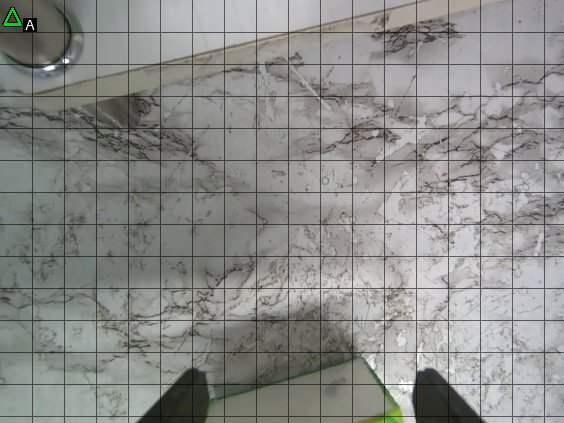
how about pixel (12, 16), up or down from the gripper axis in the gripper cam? up
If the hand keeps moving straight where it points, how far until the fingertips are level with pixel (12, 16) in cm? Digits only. 5
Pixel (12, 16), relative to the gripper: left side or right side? left
